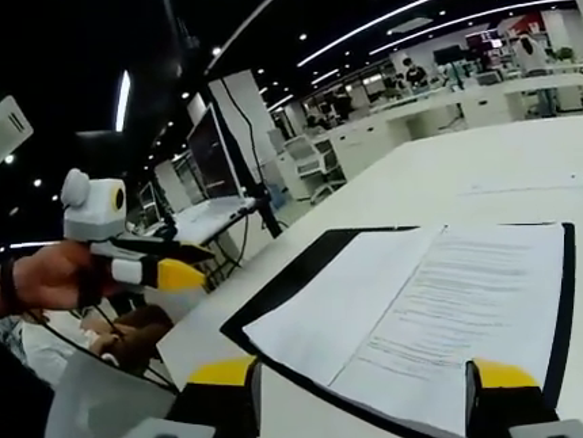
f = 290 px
**Question:** Tell me the distance from the viewpoint to point (315,152). Reply in plain English.
**Answer:** It's 334.3 cm away.

**Question:** From the camera's point of view, how much farther is point (262,75) than point (175,365)? Reply in plain English.
**Answer:** Estimated 474.0 cm.

**Question:** whats closer to the camera point (311,313) or point (359,418)
Reply in plain English.
**Answer:** Should be point (359,418).

